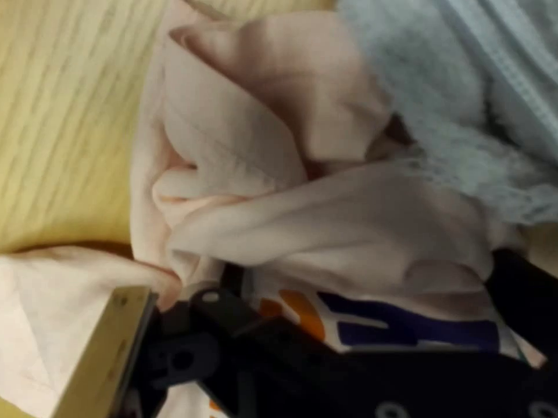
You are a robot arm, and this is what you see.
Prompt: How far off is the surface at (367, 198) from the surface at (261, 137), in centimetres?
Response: Close to 3.8 cm.

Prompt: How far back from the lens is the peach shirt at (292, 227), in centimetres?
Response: 13.1 cm, roughly.

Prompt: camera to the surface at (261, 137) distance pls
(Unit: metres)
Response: Maybe 0.132 m.

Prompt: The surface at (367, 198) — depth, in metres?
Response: 0.131 m from the camera.

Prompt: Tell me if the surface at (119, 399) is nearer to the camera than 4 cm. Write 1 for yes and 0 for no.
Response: 0

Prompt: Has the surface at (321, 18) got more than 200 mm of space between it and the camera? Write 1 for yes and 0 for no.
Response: 0

